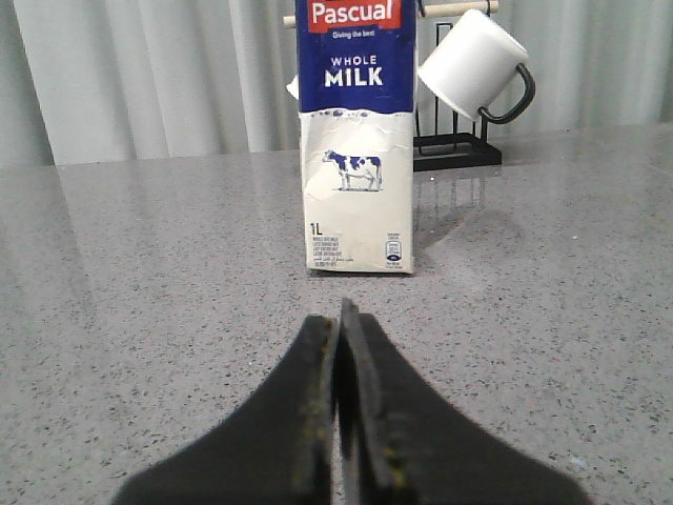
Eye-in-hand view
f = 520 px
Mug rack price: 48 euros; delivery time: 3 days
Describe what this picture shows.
A carton of Pascual whole milk stands on a speckled grey surface in front of a black rack with a white mug hanging on it, and a dark, blurry gripper tip is in the foreground.
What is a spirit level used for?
A spirit level is used to check whether a surface is perfectly horizontal or vertical.
Depth estimate for the milk carton at x=358, y=137, please.
32.4 cm
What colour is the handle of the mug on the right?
Black
Judging from the image, how far is the spot at pixel x=614, y=257 from the spot at pixel x=420, y=202?
18.7 cm
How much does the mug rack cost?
The mug rack costs 48 euros.
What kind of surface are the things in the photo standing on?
A grey speckled countertop
